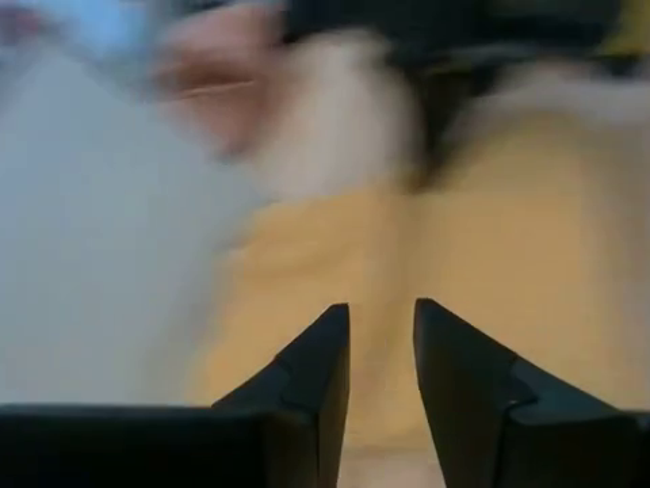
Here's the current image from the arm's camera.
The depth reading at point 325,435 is 2.4 in.
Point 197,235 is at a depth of 11.8 in.
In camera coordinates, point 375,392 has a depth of 9.5 in.
